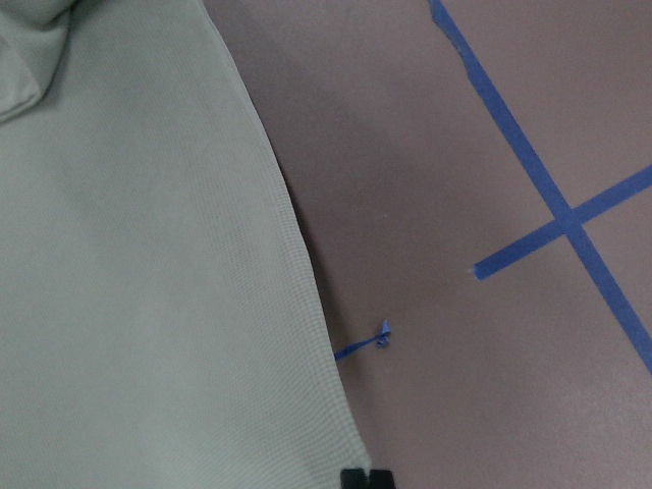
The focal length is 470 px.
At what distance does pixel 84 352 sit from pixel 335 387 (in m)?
0.207

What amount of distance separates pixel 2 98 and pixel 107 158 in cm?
9.0

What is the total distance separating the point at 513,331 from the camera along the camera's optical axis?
0.894ft

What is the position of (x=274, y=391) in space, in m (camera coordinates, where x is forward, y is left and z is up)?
(0.217, 0.024, -0.069)

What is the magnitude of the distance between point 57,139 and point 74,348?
14.1cm

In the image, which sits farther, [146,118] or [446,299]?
[146,118]

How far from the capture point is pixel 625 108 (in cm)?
26.4

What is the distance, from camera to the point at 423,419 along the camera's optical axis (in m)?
0.280

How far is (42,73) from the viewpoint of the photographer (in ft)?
1.038

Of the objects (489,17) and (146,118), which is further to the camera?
(146,118)

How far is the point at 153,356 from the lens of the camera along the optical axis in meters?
0.290

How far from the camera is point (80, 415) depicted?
1.007 feet

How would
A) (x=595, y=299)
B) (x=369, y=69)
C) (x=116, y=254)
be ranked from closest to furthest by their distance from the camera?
(x=595, y=299) < (x=369, y=69) < (x=116, y=254)

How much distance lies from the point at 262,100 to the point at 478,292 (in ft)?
0.582

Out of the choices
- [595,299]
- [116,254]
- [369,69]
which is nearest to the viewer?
[595,299]

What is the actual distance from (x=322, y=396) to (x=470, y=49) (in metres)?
0.216

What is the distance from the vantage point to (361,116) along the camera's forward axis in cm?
28.8

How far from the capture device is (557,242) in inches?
10.59

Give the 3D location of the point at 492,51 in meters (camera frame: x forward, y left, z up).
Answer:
(0.276, -0.097, 0.112)

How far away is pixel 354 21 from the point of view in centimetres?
28.9

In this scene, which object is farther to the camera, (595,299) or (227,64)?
(227,64)

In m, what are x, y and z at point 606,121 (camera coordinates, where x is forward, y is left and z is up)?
(0.265, -0.158, 0.068)

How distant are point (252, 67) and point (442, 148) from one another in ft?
0.426
